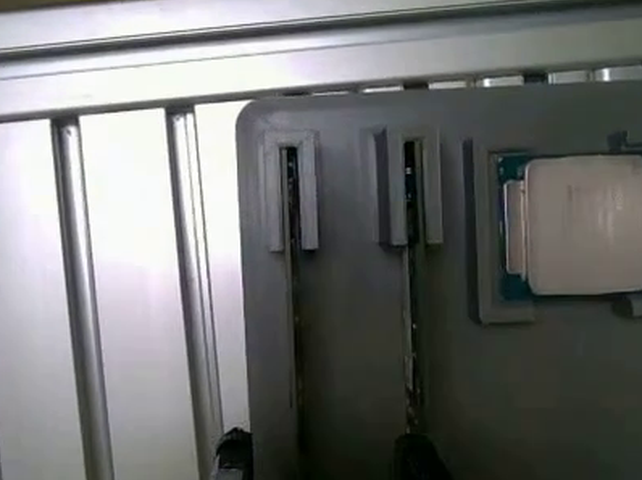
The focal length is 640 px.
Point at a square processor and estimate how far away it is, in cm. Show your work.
Pixel: (583, 216)
Endpoints: (581, 155), (585, 295)
Apparent size = √((585 − 581)² + (295 − 155)²) = 140 px
True size ≈ 4.2 cm
Depth = focal length × true size ÷ apparent size = 640 × 4.2 ÷ 140 = 19.2 cm
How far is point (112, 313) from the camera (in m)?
0.217
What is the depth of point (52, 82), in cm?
21.4
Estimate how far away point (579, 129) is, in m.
0.200
